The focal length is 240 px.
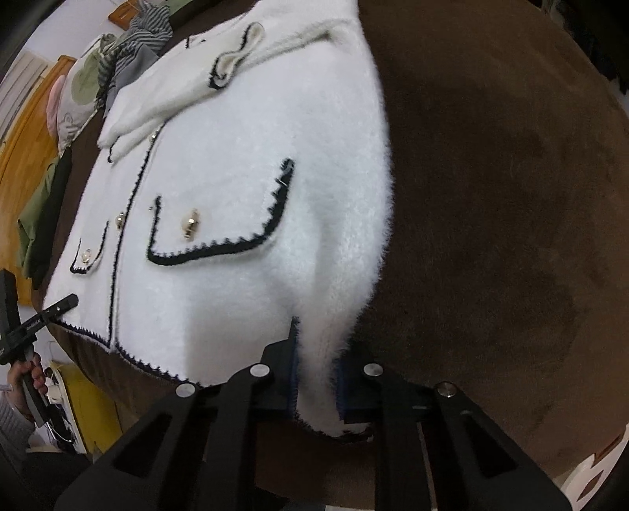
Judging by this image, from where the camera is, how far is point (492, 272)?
0.098m

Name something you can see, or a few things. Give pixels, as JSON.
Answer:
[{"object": "wooden door", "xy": [24, 165]}]

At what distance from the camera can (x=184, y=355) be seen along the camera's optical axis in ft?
0.437

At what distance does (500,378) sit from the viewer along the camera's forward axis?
0.086 metres

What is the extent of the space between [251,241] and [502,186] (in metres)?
0.146

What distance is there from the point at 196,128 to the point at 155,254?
12.0 centimetres

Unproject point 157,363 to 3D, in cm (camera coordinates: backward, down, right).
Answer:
(-14.1, 7.6, -11.6)

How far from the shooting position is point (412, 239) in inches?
4.41

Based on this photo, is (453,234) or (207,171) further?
(207,171)

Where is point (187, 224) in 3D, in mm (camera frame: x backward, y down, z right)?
(-143, -24, -83)

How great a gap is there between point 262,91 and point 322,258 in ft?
0.514

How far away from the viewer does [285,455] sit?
116mm

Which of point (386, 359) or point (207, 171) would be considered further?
point (207, 171)

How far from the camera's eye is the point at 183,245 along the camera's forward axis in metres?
0.146

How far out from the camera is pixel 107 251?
193 mm

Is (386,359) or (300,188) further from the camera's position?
(300,188)

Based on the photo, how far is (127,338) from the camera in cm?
15.4

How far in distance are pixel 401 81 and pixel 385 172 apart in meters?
0.092
